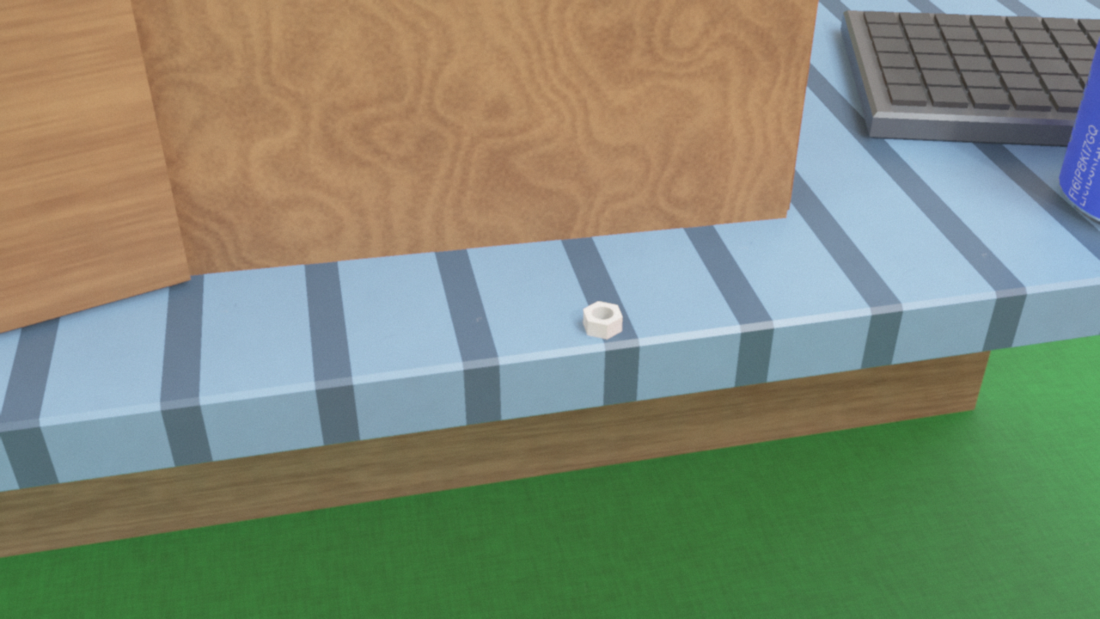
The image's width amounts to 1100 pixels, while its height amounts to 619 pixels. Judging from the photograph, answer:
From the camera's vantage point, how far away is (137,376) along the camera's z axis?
410 mm

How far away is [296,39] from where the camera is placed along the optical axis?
41.3 cm

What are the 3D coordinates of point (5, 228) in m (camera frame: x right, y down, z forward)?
(-0.189, -0.028, 0.407)

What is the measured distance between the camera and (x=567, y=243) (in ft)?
1.575

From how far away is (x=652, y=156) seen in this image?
1.532ft

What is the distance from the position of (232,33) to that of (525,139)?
0.115m

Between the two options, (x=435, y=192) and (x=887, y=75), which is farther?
(x=887, y=75)

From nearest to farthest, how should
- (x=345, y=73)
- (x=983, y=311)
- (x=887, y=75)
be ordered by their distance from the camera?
(x=345, y=73)
(x=983, y=311)
(x=887, y=75)

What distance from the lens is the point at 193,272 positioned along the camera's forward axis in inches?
18.13

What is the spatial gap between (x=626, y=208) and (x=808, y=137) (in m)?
0.126

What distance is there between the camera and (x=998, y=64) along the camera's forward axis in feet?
1.911

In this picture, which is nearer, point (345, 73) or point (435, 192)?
point (345, 73)

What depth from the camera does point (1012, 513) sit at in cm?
156.3

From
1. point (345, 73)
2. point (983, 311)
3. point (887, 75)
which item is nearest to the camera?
point (345, 73)

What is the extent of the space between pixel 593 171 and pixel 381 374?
12.2 cm

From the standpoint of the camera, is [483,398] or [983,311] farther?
[983,311]

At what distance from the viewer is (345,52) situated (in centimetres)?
41.9

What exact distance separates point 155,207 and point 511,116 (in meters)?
0.136

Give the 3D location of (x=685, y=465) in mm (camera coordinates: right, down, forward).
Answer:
(189, 218, 1638)

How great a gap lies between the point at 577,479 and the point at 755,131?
46.74 inches

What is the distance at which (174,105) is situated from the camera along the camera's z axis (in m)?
0.419

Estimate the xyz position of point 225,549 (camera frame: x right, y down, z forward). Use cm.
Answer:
(-41.9, 31.0, 151.0)

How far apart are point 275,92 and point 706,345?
0.183 metres
